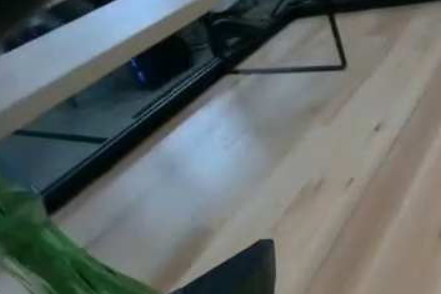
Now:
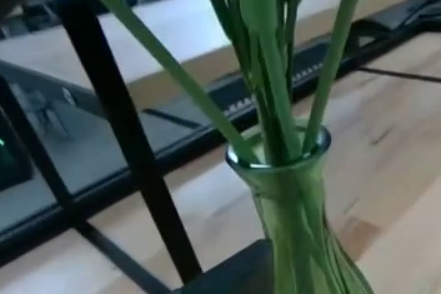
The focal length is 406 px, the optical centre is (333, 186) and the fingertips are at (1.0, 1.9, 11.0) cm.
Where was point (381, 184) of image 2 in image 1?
[225, 188]
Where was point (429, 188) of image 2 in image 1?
[263, 182]
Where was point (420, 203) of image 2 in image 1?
[253, 198]
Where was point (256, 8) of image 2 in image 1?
out of view
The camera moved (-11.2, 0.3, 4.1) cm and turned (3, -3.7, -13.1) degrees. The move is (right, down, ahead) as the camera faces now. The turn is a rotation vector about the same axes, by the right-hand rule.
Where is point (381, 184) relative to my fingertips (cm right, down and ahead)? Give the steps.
Match in image 1: (225, 188)
Lens distortion: small
Without the rotation = (225, 188) rotated by (-3, 3.7, 13.1) degrees = (252, 188)
Disparity in x = 252 - 381 = -129 px
Pixels from centre = 252 - 333 = -81 px
Depth = (focal length · move right - pixels from centre · move ahead) / disparity = (406 · (-11.2) - (-81) · 4.1) / (-129) = (-4547.2 - (-332.1)) / (-129) = -4215.1 / (-129) = 32.7 cm
Right of the camera = (x - centre x) · depth / focal length = (381 - 333) · 32.7 / 406 = 3.9 cm
Down from the camera = (y - centre y) · depth / focal length = (184 - 186) · 32.7 / 406 = -0.2 cm
Offset = (right, down, depth) - fingertips = (3.9, -0.2, 32.7) - (1.0, 1.9, 11.0) = (2.9, -2.1, 21.7) cm
Would the fingertips close on that exact spot? no
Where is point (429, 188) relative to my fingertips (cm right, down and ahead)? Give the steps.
Match in image 1: (263, 182)
Lens distortion: small
Without the rotation = (263, 182) rotated by (-3, 3.7, 13.1) degrees = (290, 190)
Disparity in x = 290 - 429 = -139 px
Pixels from centre = 290 - 333 = -43 px
Depth = (focal length · move right - pixels from centre · move ahead) / disparity = (406 · (-11.2) - (-43) · 4.1) / (-139) = (-4547.2 - (-176.3)) / (-139) = -4370.9 / (-139) = 31.4 cm
Right of the camera = (x - centre x) · depth / focal length = (429 - 333) · 31.4 / 406 = 7.4 cm
Down from the camera = (y - centre y) · depth / focal length = (188 - 186) · 31.4 / 406 = 0.2 cm
Offset = (right, down, depth) - fingertips = (7.4, 0.2, 31.4) - (1.0, 1.9, 11.0) = (6.4, -1.7, 20.4) cm
Would the fingertips close on that exact spot? no
